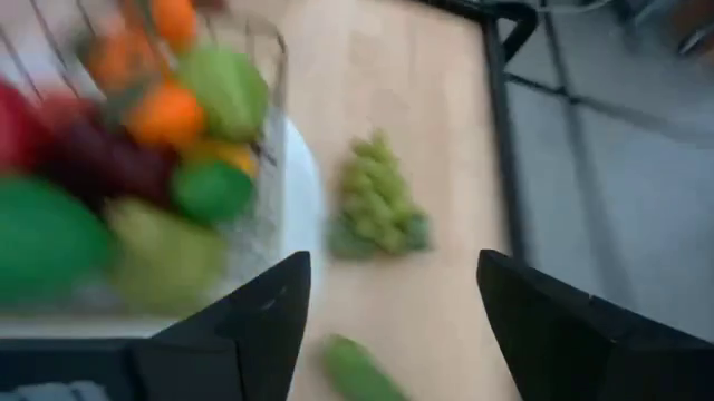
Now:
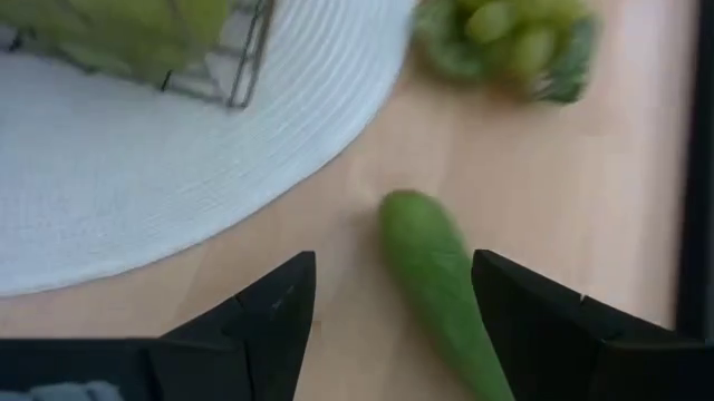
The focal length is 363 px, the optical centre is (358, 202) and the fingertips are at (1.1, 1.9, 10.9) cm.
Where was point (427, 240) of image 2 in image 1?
[353, 366]
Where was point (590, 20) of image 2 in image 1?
[420, 214]
